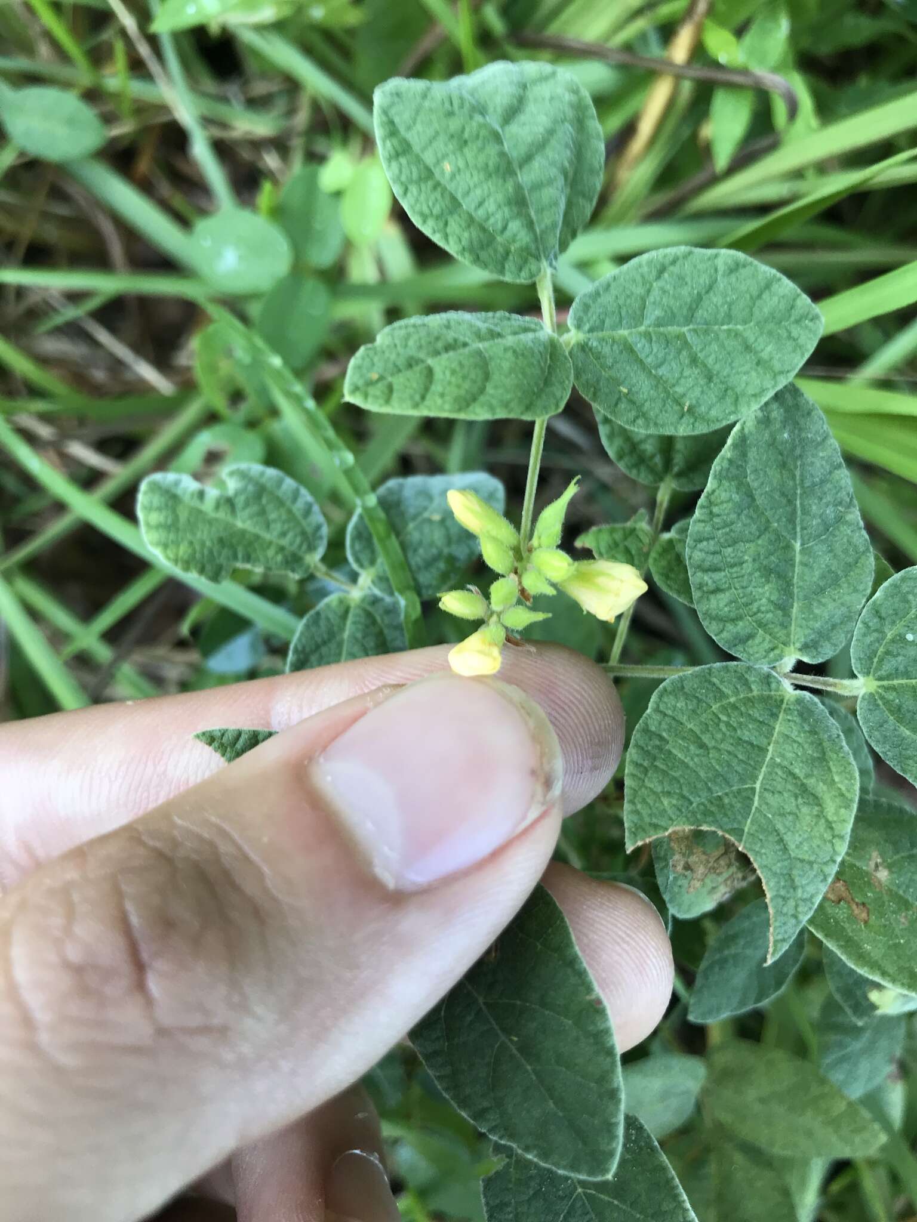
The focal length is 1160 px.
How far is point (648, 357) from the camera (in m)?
0.085
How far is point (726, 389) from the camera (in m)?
0.082
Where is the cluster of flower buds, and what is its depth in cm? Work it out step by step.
Position in the image: (527, 580)
Endpoints: (442, 605), (634, 568)
Apparent span = √((634 - 442)² + (605 - 568)²) = 196 px
Physical span ≈ 1.4 cm
Depth = focal length · physical span / apparent span = 1160 · 1.4 / 196 = 8.3 cm
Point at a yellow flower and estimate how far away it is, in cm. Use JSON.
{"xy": [604, 587], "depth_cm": 8.5}
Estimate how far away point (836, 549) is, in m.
0.086
